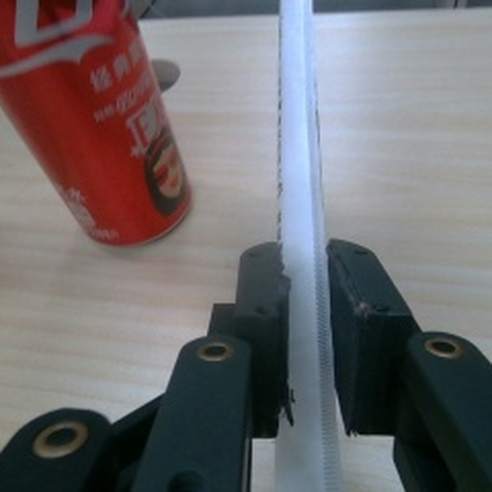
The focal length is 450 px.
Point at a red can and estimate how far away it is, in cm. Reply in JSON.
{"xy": [56, 50], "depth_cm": 13.2}
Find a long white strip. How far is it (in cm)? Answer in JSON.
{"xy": [306, 452], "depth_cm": 7.7}
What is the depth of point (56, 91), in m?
0.141
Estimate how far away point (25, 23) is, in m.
0.124
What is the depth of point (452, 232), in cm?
19.3
